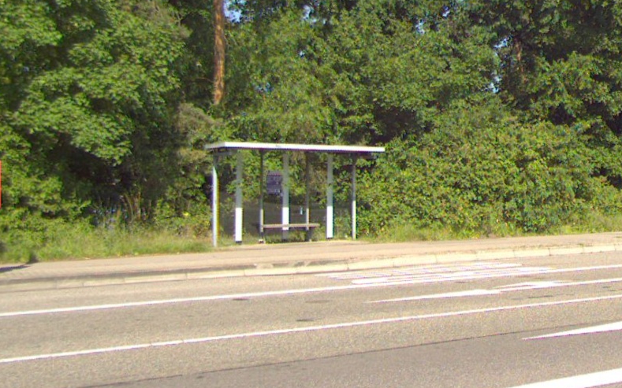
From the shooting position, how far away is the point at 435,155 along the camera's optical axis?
76.6 ft

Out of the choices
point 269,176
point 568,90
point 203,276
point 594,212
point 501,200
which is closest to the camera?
point 203,276

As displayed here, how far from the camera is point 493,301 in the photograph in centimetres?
886

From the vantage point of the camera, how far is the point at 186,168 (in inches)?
989

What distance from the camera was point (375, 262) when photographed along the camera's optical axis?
14.2 metres

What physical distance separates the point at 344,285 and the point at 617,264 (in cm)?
477

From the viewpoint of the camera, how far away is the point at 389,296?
952 centimetres

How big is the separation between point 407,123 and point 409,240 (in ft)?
25.2

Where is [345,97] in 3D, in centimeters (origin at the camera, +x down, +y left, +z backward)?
(-293, -115, -2469)

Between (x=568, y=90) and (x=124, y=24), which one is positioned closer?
(x=124, y=24)

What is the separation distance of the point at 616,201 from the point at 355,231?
975cm

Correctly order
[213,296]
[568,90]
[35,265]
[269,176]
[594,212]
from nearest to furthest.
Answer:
[213,296] < [35,265] < [269,176] < [594,212] < [568,90]

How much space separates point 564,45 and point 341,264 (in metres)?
20.3

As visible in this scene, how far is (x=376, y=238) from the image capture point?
60.7 feet

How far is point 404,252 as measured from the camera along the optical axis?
1535cm

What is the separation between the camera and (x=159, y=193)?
74.2 ft

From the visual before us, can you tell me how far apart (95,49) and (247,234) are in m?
5.79

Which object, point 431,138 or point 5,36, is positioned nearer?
point 5,36

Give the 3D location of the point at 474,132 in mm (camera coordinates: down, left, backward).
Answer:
(-1834, -5131, -23694)

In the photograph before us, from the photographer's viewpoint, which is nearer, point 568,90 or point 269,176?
point 269,176

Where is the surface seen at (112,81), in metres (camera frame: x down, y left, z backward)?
(-2.31, 4.13, -17.26)

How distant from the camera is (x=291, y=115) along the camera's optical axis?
78.0ft

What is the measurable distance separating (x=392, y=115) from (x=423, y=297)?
15.5 m
